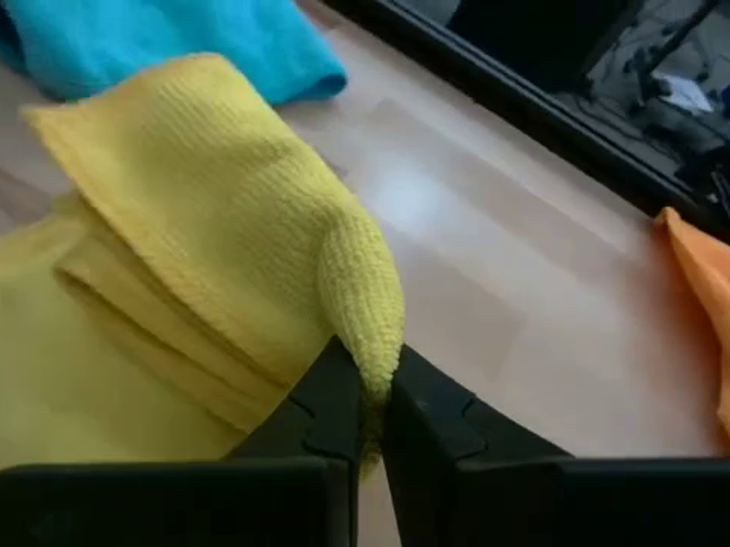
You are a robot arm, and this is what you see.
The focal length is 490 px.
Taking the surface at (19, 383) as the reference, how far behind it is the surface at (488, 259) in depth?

4.3 in

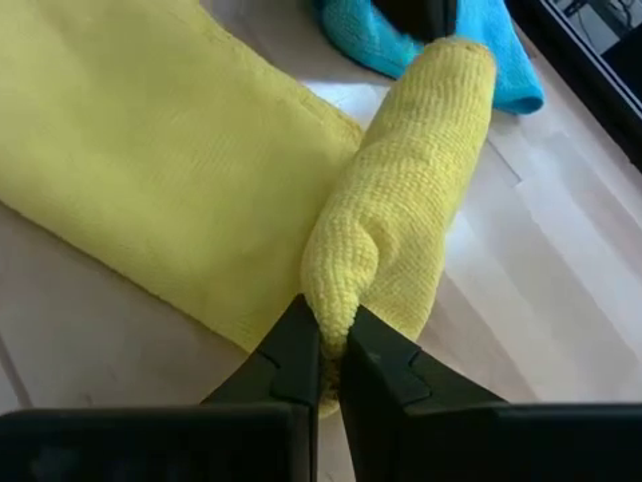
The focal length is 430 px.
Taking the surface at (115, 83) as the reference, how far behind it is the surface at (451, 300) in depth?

1.5 in

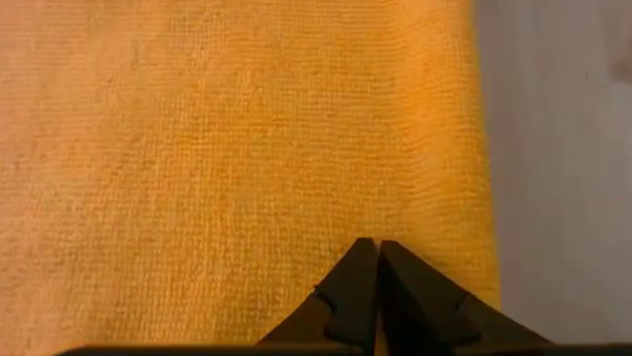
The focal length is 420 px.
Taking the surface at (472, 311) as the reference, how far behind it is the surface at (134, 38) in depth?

2.5 in

